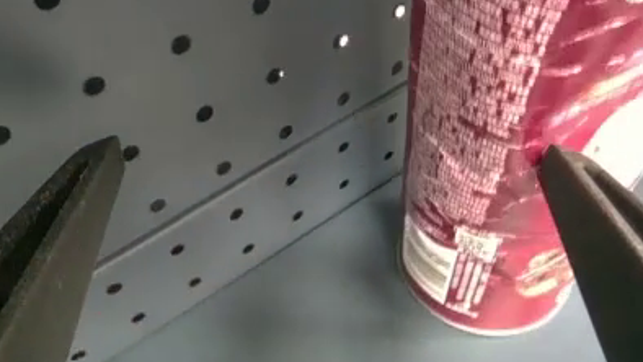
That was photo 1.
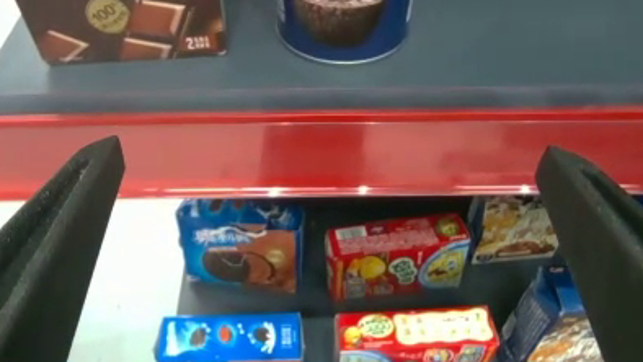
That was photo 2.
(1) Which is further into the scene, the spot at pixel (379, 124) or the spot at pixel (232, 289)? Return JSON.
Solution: {"answer": "spot at pixel (232, 289)"}
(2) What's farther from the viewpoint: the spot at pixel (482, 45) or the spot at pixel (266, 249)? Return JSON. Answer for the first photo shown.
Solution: {"answer": "spot at pixel (266, 249)"}
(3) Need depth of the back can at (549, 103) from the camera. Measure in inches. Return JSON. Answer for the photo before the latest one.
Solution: {"answer_in": 4.8}
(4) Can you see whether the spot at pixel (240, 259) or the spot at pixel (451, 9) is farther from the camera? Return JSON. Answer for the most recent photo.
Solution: {"answer": "spot at pixel (240, 259)"}
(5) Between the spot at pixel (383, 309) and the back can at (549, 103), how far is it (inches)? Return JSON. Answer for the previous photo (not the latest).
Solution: {"answer_in": 4.5}
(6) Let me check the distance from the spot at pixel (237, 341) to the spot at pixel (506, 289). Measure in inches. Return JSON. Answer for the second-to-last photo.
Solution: {"answer_in": 3.9}
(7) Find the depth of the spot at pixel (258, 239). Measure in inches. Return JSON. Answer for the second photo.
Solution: {"answer_in": 21.2}
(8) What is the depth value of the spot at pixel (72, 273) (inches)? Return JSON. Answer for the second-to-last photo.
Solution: {"answer_in": 3.8}
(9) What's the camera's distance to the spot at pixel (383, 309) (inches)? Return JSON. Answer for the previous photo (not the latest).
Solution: {"answer_in": 8.3}
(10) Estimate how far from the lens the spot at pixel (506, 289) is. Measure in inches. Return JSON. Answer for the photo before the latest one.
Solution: {"answer_in": 6.8}
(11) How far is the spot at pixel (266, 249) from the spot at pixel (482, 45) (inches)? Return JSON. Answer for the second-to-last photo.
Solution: {"answer_in": 5.0}
